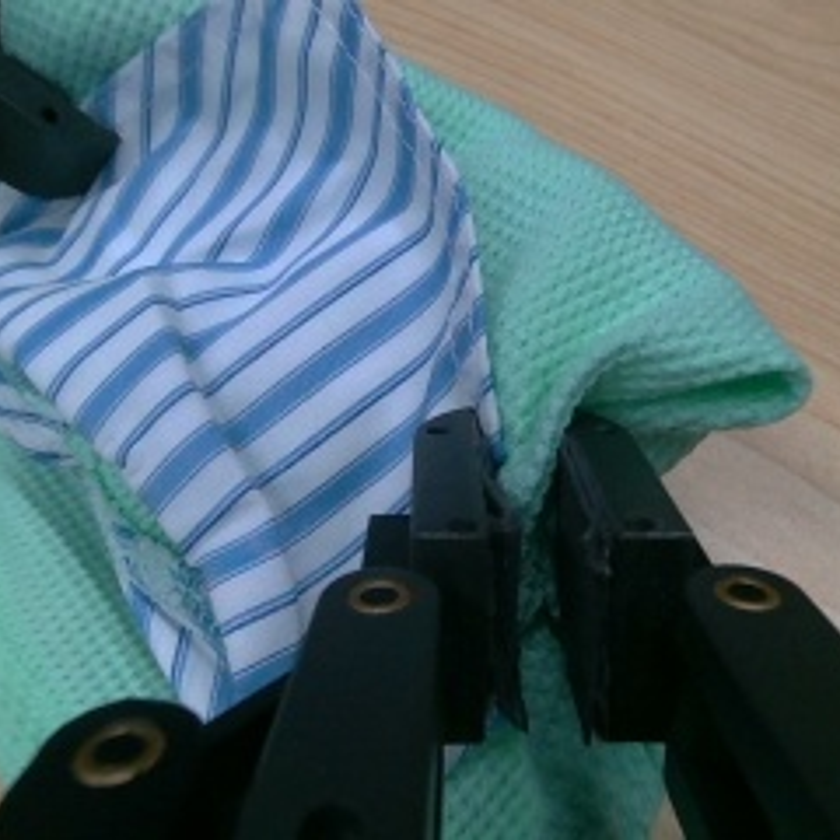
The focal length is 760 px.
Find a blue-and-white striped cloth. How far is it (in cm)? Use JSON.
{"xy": [211, 323], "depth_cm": 11.2}
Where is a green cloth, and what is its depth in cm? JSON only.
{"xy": [628, 334], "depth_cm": 8.9}
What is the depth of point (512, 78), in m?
0.20
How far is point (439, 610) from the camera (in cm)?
6.5
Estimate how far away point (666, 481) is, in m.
0.14
